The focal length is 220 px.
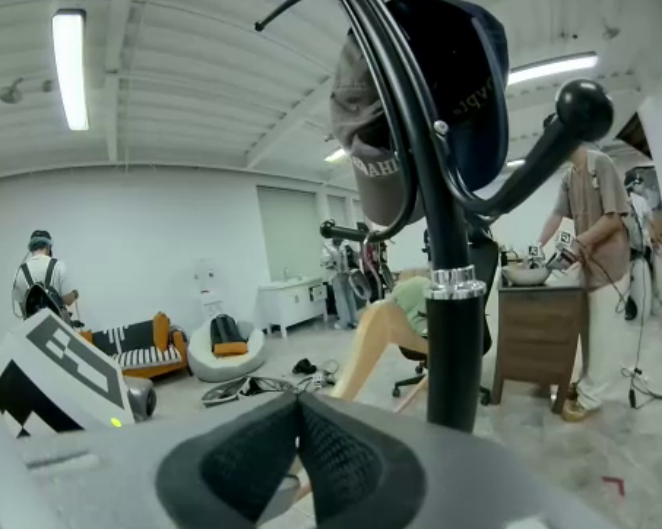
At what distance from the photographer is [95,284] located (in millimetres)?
1767

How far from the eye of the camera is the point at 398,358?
2.086 meters

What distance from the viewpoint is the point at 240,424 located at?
0.063 meters

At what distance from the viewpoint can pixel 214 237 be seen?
2.943 metres

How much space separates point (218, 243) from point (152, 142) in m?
1.682

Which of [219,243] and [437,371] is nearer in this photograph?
[437,371]

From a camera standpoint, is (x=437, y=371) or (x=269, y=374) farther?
(x=269, y=374)

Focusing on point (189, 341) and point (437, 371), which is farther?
point (189, 341)

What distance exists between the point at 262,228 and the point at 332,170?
211.0 centimetres

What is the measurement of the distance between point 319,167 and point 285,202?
40.97 inches

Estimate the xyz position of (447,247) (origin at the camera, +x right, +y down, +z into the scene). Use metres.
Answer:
(0.096, -0.015, 0.175)

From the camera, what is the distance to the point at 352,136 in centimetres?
24.5

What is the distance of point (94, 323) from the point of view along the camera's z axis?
168.5 centimetres

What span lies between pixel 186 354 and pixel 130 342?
817mm

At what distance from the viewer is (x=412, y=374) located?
5.679ft

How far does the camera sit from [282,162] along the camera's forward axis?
3.781 meters

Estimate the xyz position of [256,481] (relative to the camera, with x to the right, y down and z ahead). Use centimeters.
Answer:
(-2.7, 8.7, 6.1)

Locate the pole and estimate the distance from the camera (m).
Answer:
(449, 351), 0.174 m

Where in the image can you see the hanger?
(373, 335)
